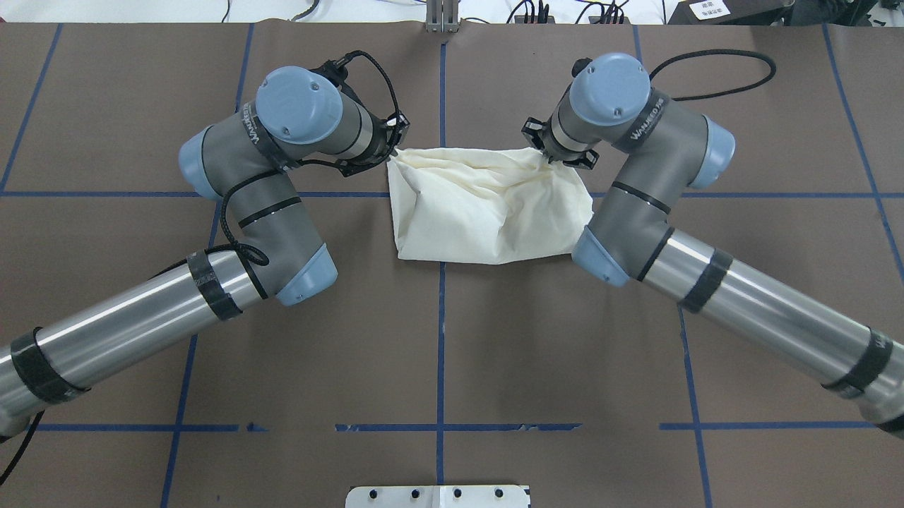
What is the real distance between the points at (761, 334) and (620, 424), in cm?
30.8
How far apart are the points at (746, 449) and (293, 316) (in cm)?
74.4
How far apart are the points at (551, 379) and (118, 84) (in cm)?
99.5
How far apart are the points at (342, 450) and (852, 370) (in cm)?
64.1
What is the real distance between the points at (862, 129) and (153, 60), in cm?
141.3
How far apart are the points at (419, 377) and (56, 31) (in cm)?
103.8
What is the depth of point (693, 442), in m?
0.758
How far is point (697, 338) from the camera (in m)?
0.814
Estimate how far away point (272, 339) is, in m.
0.801
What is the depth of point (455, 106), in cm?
97.1
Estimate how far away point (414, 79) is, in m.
0.989
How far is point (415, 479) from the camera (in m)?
0.732
